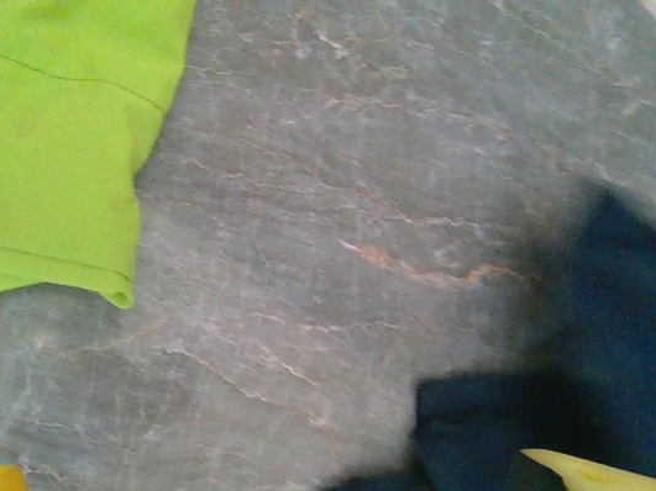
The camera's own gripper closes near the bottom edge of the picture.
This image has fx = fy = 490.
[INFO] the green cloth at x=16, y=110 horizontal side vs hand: left
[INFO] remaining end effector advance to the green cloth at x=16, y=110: 13.2 cm
